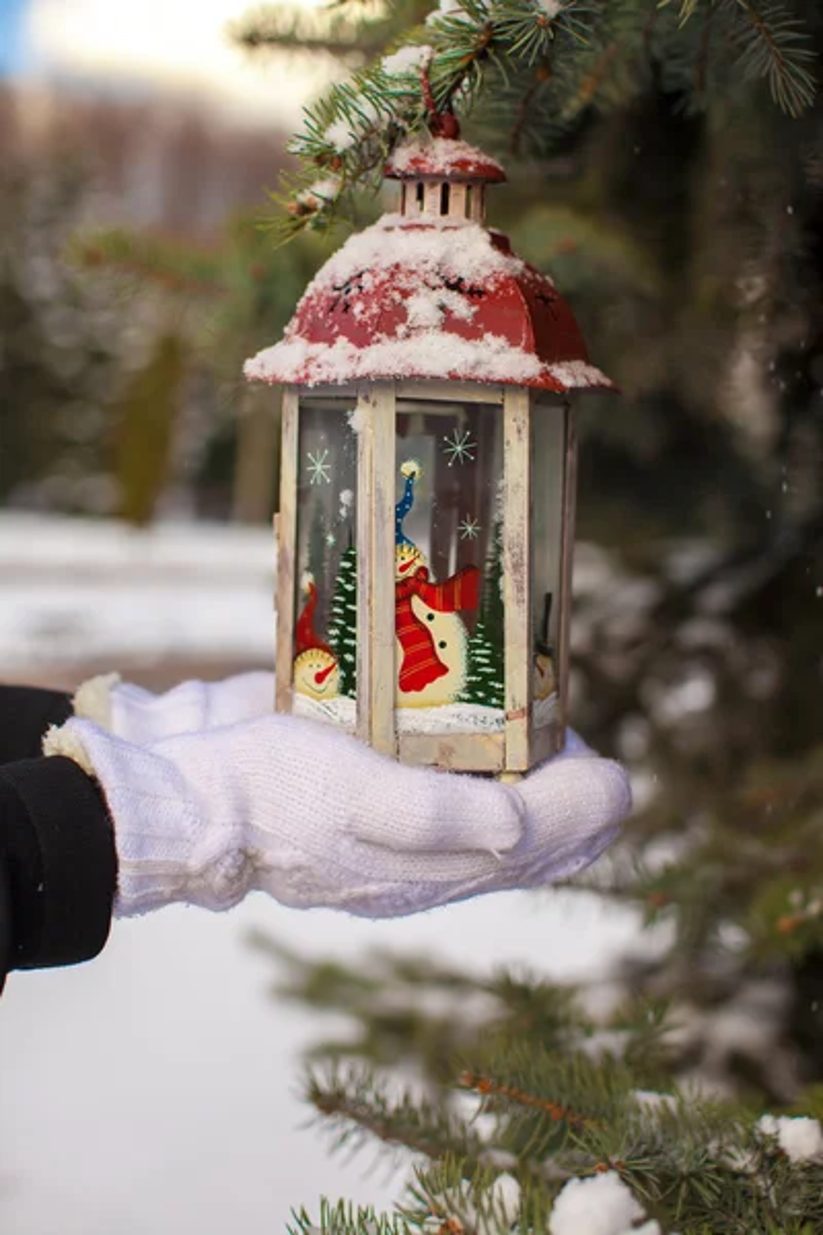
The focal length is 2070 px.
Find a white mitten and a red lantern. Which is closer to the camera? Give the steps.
White mitten: pixel (336, 818), depth: about 83.3 cm
Red lantern: pixel (426, 478), depth: about 92.1 cm
Comparison: 83.3 < 92.1
Answer: white mitten
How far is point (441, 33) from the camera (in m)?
0.830
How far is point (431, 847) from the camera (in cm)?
84.3
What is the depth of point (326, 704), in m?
0.906
